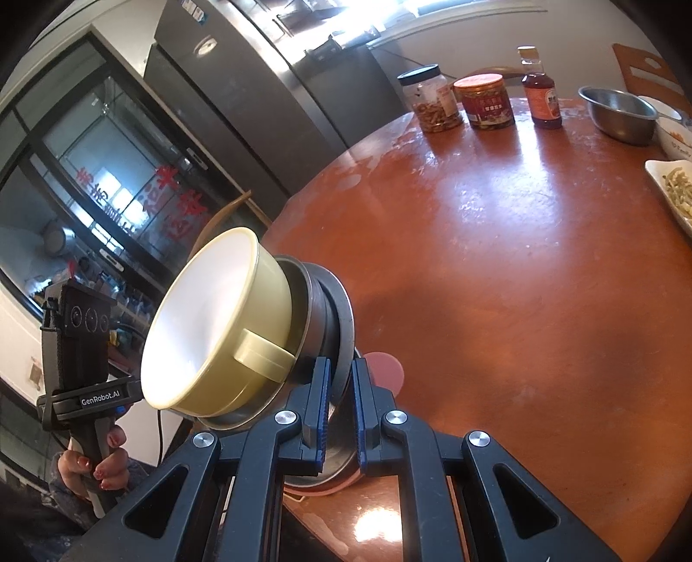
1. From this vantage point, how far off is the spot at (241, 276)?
11.7cm
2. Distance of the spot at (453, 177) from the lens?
33.5cm
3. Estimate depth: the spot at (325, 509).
17.2cm
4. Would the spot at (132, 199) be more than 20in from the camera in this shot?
yep
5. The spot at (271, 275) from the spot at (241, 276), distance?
1.4cm
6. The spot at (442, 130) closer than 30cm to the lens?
nope
